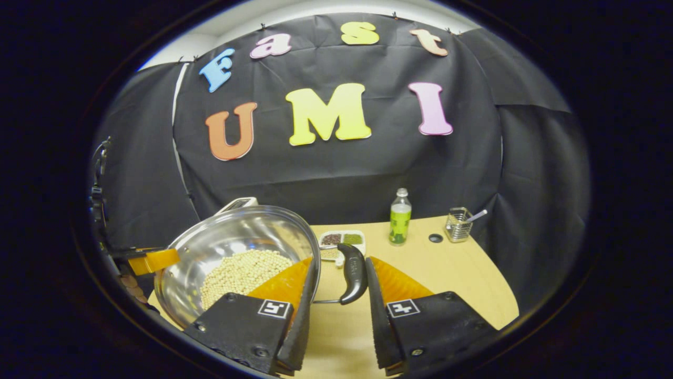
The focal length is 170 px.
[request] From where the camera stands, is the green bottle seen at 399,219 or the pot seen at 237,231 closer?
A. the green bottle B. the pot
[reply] B
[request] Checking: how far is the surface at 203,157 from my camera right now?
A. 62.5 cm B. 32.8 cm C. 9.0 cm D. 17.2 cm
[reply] A
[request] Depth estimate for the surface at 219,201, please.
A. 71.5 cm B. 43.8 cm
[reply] A
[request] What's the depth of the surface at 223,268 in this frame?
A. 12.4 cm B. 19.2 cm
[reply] B
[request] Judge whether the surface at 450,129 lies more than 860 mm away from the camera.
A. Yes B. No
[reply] B
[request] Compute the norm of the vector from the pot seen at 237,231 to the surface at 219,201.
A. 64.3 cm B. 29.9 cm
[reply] A
